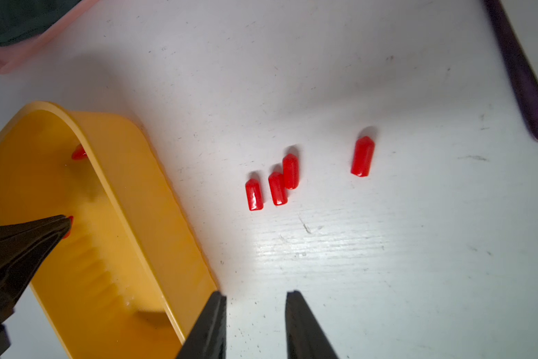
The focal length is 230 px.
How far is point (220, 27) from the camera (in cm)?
17.4
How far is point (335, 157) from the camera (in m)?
0.166
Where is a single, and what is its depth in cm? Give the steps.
Location: (363, 157)
Opposite edges: (359, 176), (366, 136)
Span in the image = sqrt((366 - 359)^2 + (176 - 136)^2) = 41 px
Actual span: about 2.5 cm
Depth = focal length * actual span / span in the image = 230 * 2.5 / 41 = 14.0 cm
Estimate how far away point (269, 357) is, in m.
0.226
